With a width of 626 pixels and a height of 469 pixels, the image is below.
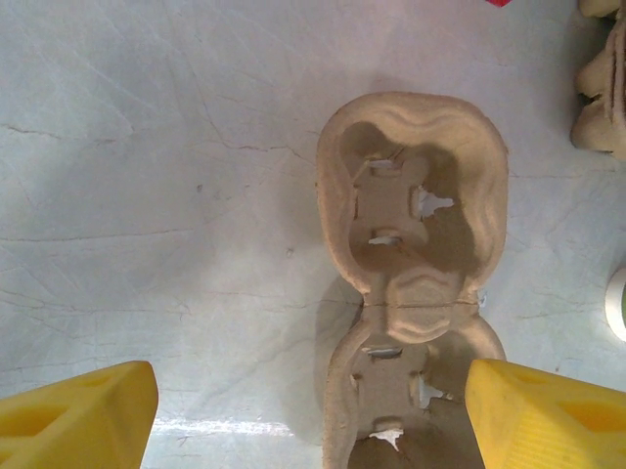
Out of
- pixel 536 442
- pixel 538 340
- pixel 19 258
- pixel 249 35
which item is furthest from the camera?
pixel 538 340

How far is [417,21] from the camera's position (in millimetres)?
253

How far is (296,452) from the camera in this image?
0.214 metres

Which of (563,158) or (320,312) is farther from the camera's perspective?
(563,158)

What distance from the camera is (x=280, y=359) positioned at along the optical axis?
214 millimetres

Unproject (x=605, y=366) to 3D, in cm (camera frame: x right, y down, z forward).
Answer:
(22.4, 9.9, 28.5)

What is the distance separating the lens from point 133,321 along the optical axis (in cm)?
19.3

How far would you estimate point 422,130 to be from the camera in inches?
7.78

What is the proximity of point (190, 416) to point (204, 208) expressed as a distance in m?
0.110

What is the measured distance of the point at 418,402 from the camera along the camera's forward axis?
23.0 centimetres

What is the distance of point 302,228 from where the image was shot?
22.2 cm

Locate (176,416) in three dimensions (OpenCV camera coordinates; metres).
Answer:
(-0.068, 0.094, 0.197)

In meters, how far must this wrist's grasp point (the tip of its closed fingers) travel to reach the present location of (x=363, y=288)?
0.097

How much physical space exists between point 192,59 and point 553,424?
0.724 ft

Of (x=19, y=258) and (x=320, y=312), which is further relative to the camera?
(x=320, y=312)

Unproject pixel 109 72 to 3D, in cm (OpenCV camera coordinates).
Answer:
(-10.2, -8.4, 19.6)

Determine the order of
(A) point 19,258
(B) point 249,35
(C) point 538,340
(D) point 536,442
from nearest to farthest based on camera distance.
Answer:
(D) point 536,442 → (A) point 19,258 → (B) point 249,35 → (C) point 538,340

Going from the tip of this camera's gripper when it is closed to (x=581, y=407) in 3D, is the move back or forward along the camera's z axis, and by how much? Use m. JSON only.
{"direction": "back", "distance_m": 0.023}

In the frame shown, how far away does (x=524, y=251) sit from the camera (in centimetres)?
26.9

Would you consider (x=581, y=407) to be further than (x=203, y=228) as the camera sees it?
No

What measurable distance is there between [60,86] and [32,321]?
0.116m

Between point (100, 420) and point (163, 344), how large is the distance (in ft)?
0.432

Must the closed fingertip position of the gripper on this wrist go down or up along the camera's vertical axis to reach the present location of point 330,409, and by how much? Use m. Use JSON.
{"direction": "down", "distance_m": 0.045}

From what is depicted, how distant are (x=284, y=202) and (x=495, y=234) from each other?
0.117m

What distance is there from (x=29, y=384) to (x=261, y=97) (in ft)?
0.613

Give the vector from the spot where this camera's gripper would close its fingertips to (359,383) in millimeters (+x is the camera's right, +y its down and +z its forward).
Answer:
(29, 50, 127)

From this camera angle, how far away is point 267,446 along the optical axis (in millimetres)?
210
